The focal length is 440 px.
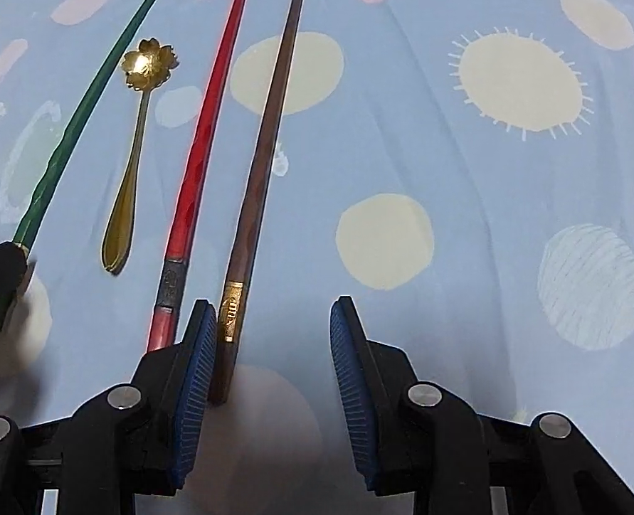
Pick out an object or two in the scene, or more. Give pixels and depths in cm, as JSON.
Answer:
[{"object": "gold spoon", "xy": [133, 147], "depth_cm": 17.6}, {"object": "red chopstick", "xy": [208, 126], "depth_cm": 17.5}, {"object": "brown chopstick", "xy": [265, 154], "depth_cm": 16.7}]

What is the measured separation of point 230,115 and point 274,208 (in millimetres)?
51

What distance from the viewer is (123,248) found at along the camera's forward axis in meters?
0.155

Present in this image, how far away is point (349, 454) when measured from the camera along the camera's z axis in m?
0.124

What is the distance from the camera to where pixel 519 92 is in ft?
0.555

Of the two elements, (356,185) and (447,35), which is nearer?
(356,185)

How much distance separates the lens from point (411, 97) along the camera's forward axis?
17.2 cm

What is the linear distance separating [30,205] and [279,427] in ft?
0.475

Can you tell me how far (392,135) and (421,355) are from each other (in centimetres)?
8.4

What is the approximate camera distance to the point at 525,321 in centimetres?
13.4

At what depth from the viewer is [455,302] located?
5.46 inches

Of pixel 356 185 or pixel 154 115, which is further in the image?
pixel 154 115

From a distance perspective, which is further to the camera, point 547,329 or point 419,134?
point 419,134

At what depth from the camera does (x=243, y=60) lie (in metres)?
0.190

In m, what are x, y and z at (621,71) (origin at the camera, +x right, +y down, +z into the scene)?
(0.159, -0.087, 0.170)

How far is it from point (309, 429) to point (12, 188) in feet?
0.570

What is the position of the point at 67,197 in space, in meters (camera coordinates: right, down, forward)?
(-0.108, -0.024, 0.169)

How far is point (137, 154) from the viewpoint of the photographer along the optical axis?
175mm
